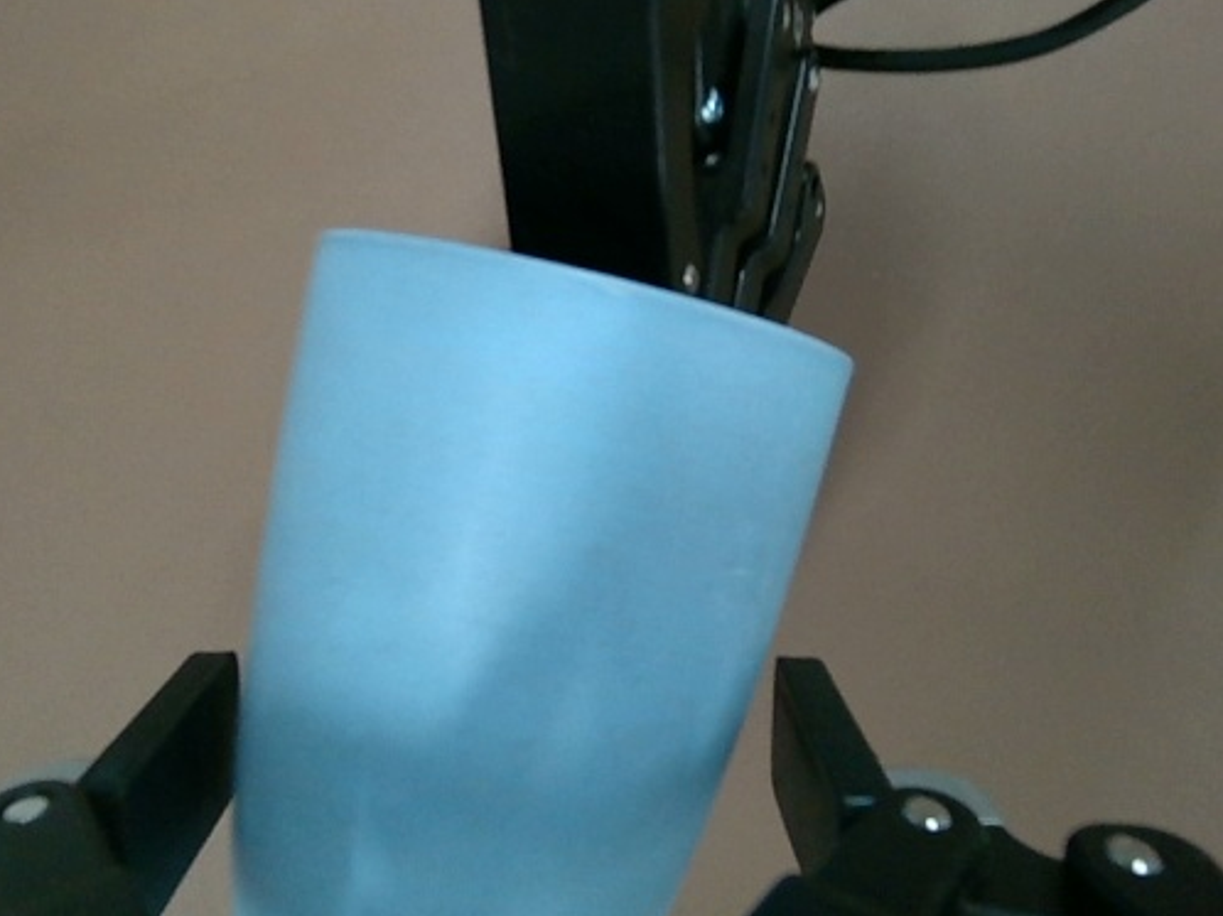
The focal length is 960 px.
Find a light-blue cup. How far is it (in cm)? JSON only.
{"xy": [548, 470], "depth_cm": 11.7}
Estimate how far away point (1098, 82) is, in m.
0.461
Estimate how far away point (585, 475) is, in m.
0.117
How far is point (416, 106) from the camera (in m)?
0.454
